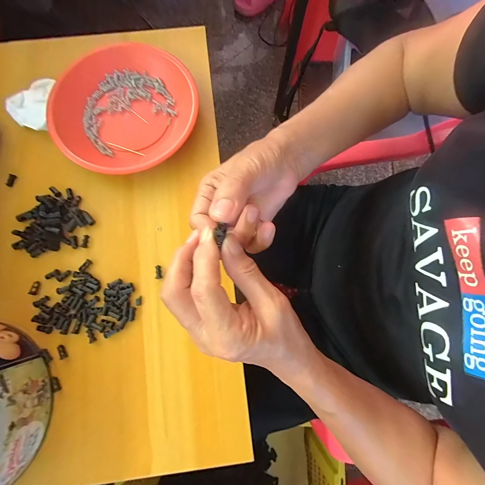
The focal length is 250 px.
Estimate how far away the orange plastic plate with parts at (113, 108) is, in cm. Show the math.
Endpoints: (47, 107), (199, 107)
Real size ≈ 21.2 cm
Size in pixels = 199 - 47 = 152 px
Distance from the camera = focal length * real size / size in pixels = 250 * 21.2 / 152 = 34.9 cm
